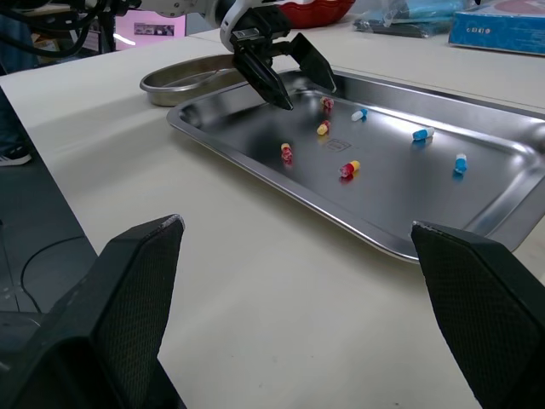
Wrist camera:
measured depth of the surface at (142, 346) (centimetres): 6.9
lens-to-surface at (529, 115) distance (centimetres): 26.4
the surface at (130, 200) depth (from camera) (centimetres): 26.3
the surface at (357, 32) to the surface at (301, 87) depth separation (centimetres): 30.0
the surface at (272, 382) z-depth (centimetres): 14.1
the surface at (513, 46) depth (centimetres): 49.0
